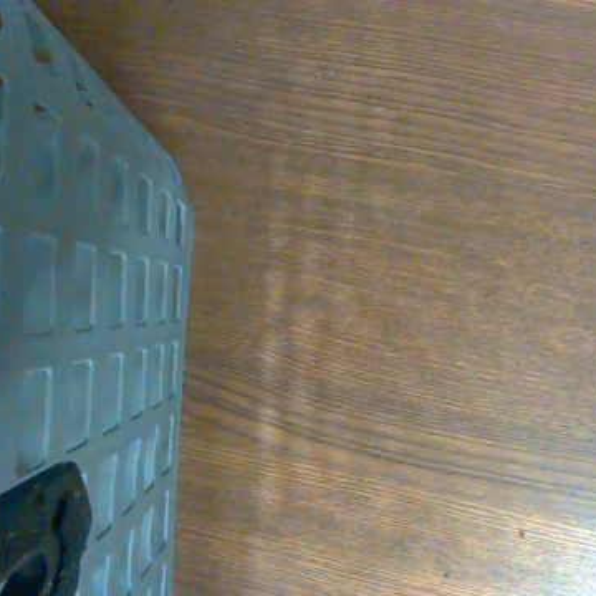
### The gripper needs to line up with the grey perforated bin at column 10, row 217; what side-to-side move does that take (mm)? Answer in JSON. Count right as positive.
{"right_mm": -85}

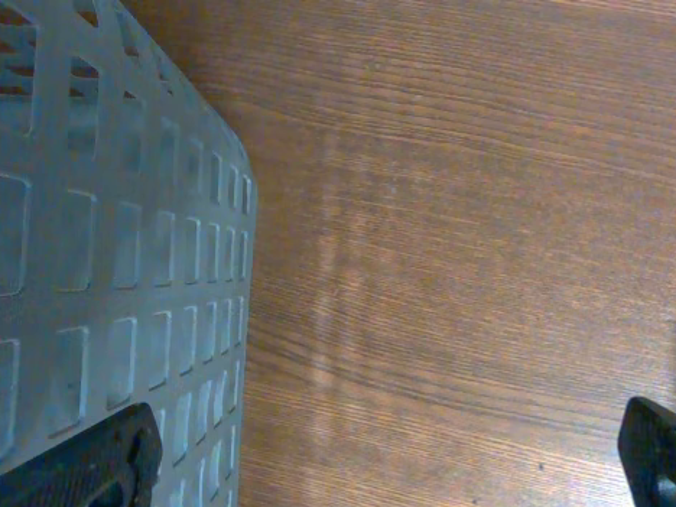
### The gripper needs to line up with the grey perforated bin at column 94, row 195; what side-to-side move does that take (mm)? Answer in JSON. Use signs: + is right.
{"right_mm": -87}

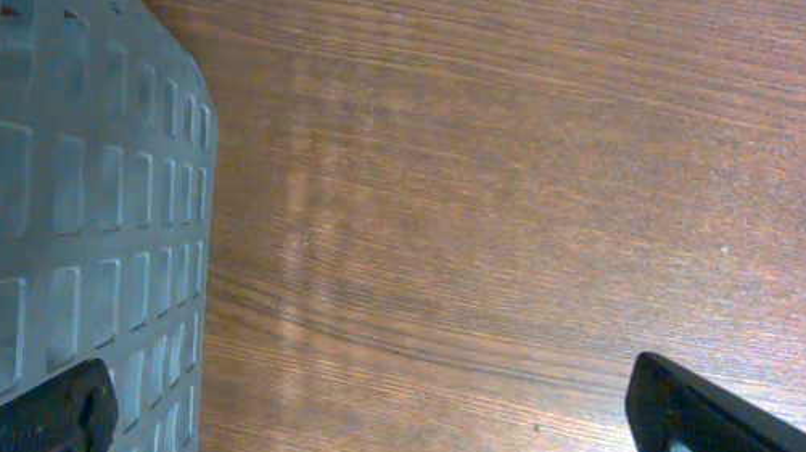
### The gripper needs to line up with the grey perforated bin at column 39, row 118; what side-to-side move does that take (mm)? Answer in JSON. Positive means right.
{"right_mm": -82}

